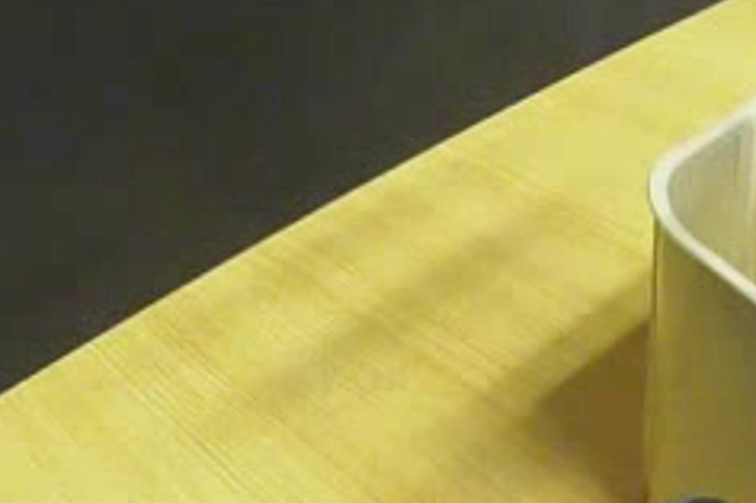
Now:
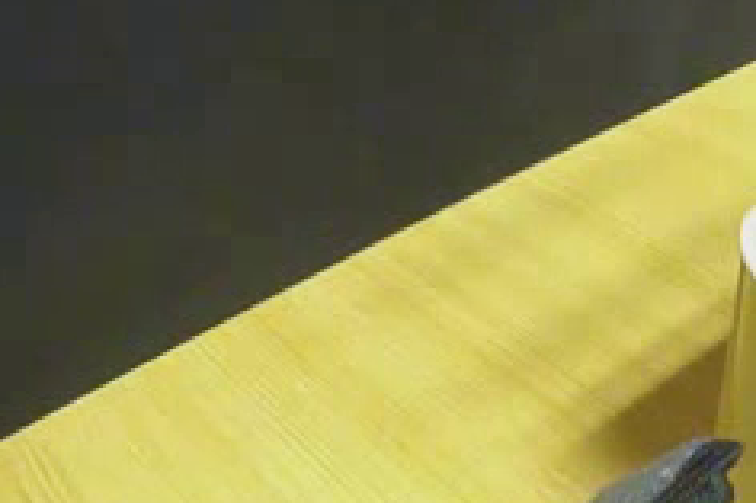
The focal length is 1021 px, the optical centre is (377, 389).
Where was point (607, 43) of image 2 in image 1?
[516, 2]
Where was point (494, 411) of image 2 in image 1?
[412, 400]
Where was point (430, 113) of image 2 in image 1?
[324, 85]
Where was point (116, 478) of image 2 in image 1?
[10, 494]
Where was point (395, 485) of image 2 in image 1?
[301, 488]
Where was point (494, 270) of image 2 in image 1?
[406, 250]
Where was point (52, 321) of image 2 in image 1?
out of view
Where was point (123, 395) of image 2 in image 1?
[15, 405]
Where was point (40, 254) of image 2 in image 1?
out of view
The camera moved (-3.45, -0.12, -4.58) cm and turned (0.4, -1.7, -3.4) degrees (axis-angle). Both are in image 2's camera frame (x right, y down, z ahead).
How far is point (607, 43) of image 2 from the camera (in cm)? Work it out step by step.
In image 1: (516, 2)
Lens distortion: too large to triangulate
Depth by eye: about 67.1 cm
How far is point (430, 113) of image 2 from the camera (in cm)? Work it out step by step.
In image 1: (324, 85)
Lens distortion: too large to triangulate
Depth by eye: about 61.0 cm
